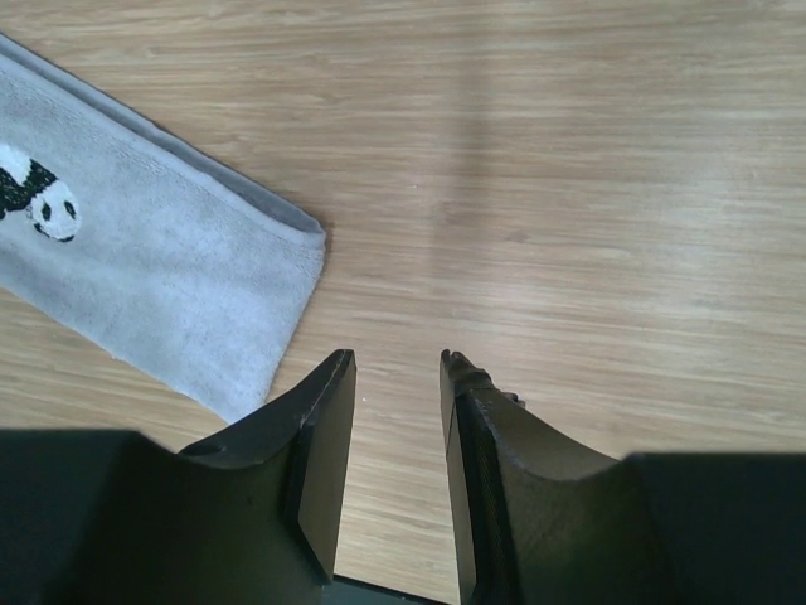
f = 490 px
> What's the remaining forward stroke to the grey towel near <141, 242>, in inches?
Still 4.6 inches.
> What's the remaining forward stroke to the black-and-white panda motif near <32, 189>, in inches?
Still 5.7 inches.
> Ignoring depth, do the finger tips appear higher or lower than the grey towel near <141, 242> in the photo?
In the photo, the finger tips appear lower than the grey towel near <141, 242>.
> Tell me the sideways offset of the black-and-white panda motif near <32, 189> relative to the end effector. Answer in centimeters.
Just about 21.0 centimeters to the left.
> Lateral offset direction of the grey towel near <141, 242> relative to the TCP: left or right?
Should be left.
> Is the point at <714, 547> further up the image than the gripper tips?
No.
